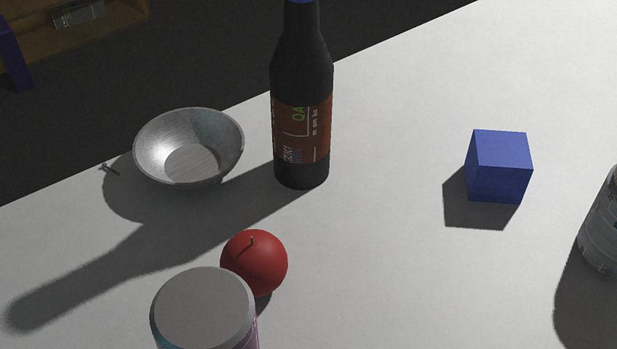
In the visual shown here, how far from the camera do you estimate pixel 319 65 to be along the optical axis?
56.0cm

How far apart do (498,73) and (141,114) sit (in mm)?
1214

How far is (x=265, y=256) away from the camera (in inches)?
21.36

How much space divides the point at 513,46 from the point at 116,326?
0.61 meters

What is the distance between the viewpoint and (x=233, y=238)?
557mm

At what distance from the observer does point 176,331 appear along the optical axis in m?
0.43

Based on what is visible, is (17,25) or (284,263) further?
(17,25)

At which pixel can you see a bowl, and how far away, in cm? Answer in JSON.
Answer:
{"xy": [188, 147], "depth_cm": 70.0}

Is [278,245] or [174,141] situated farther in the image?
[174,141]

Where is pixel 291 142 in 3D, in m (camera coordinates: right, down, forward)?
(-0.017, -0.031, 0.615)

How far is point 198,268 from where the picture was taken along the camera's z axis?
1.525ft

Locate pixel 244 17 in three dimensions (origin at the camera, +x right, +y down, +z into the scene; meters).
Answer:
(-0.215, -0.527, 2.120)

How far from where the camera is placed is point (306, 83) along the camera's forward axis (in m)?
0.56

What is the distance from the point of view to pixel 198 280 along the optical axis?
1.502 ft

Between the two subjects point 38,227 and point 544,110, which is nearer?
point 38,227

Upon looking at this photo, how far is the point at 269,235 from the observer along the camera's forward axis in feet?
1.84

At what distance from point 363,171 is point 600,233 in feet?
0.79

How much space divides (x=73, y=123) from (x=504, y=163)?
1420mm
